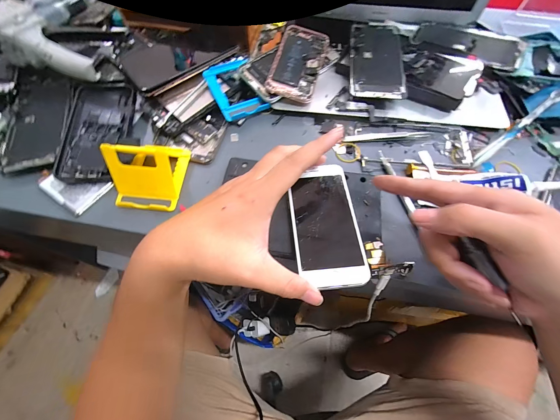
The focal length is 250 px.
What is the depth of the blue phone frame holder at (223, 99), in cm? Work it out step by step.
Edge pixels: (221, 62), (249, 116)
Real size parallel to the image plane ≈ 8.4 cm
Size in the image = √((249 − 221)² + (116 − 62)²) = 61 px
Distance from the camera = focal length × real size / size in the image = 250 × 8.4 / 61 = 34.4 cm
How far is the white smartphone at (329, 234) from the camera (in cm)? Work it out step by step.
Edge pixels: (308, 170), (339, 288)
Real size parallel to the image plane ≈ 12.5 cm
Size in the image = √((339 − 308)² + (288 − 170)²) = 122 px
Distance from the camera = focal length × real size / size in the image = 250 × 12.5 / 122 = 25.6 cm
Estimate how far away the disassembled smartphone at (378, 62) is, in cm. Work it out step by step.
Edge pixels: (378, 25), (378, 99)
Real size parallel to the image plane ≈ 10.6 cm
Size in the image = 99 − 25 = 74 px
Distance from the camera = focal length × real size / size in the image = 250 × 10.6 / 74 = 35.8 cm
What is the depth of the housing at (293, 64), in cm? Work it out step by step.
Edge pixels: (309, 29), (285, 98)
Real size parallel to the image plane ≈ 10.5 cm
Size in the image = √((309 − 285)² + (98 − 29)²) = 73 px
Distance from the camera = focal length × real size / size in the image = 250 × 10.5 / 73 = 36.0 cm
